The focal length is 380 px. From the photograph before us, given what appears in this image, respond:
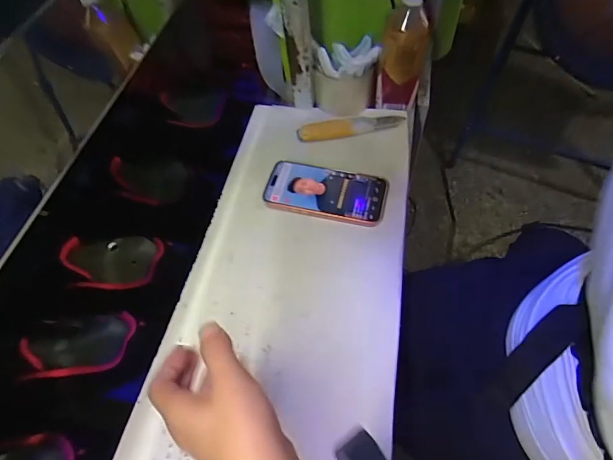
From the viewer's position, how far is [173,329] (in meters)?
0.461

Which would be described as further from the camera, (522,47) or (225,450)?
(522,47)

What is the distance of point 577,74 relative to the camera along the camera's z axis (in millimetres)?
1277

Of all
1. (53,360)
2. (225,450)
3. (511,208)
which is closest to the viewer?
(225,450)

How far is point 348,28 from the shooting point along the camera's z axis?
2.250 ft

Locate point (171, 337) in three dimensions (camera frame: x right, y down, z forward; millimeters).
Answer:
(-161, 128, 455)

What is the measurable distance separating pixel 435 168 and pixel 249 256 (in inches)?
45.18

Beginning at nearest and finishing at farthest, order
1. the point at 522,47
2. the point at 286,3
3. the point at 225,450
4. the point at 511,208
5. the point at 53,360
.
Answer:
the point at 225,450
the point at 53,360
the point at 286,3
the point at 511,208
the point at 522,47

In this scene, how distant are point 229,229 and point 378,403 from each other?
0.283 meters

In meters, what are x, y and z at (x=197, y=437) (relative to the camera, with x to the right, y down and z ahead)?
(-0.077, 0.146, 0.270)

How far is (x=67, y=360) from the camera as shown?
43.3cm

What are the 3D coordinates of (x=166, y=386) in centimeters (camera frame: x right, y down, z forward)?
(-11.4, 12.6, 30.9)

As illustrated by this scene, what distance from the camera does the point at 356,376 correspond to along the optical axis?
41.9 centimetres

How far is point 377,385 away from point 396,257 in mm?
162

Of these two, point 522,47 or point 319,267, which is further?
point 522,47

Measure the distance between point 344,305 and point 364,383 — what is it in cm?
9.4

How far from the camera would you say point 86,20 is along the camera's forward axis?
61.0cm

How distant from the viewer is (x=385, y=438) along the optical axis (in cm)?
37.4

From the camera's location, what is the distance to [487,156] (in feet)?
5.686

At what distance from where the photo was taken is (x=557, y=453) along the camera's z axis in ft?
1.213

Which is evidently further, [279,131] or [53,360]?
[279,131]

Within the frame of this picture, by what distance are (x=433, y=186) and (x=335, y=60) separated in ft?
3.144

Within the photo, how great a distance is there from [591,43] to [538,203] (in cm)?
60.2
